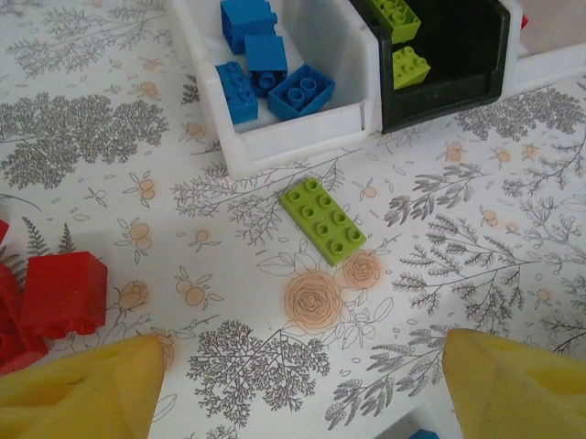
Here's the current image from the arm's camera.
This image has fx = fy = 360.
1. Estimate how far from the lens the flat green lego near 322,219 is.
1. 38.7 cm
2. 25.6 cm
2
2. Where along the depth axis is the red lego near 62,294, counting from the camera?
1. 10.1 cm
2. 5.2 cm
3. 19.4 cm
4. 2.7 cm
3
